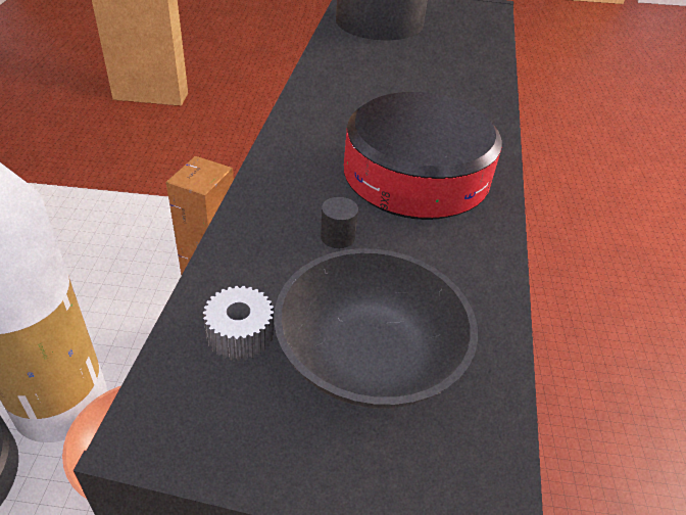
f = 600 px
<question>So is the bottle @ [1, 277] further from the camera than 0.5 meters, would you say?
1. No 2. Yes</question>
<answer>1</answer>
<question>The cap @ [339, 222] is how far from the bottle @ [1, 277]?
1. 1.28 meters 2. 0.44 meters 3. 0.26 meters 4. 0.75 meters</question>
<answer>3</answer>
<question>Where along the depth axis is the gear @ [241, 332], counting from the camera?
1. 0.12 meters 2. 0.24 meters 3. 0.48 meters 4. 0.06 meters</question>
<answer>2</answer>
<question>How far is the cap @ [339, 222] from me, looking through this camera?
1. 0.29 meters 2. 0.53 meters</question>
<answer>1</answer>
